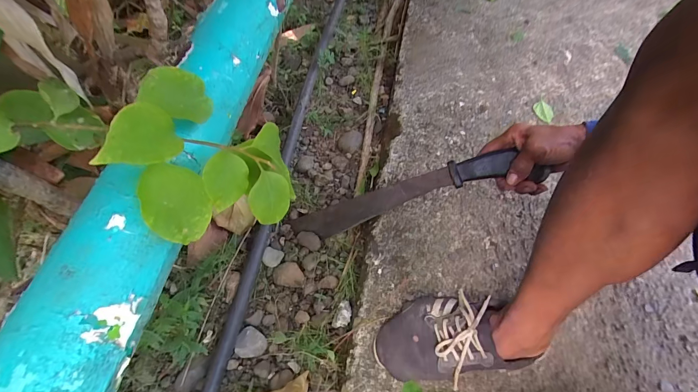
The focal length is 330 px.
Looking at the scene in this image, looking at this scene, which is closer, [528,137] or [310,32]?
[528,137]

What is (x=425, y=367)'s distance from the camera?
43.6cm

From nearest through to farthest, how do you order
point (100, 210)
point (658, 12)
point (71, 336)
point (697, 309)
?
point (71, 336) → point (100, 210) → point (697, 309) → point (658, 12)

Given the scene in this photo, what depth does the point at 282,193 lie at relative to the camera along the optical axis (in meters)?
0.192

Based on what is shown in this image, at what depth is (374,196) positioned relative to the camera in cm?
56.8

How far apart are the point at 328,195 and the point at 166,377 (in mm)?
413

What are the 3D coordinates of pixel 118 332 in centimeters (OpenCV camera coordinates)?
(-12.0, 7.2, 17.2)

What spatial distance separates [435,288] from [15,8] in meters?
0.537

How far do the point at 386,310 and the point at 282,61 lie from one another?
2.028 feet

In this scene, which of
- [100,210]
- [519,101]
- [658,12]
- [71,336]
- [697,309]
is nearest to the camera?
[71,336]

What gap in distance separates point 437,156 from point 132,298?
59.0cm

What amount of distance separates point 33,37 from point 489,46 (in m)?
0.959

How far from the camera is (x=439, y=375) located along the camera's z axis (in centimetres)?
43.5

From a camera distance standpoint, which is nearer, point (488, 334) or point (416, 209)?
point (488, 334)

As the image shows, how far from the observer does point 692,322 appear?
1.758 ft

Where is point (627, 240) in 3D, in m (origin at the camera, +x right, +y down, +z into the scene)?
(0.217, 0.034, 0.256)

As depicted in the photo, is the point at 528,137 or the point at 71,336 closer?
the point at 71,336

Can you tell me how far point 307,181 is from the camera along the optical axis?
696mm

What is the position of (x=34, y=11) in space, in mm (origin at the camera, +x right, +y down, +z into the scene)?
(-190, -112, 199)

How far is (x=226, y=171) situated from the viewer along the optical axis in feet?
0.597

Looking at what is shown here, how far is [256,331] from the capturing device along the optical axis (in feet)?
1.722

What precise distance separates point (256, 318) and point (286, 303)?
0.055 m

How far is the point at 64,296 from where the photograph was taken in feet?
0.527
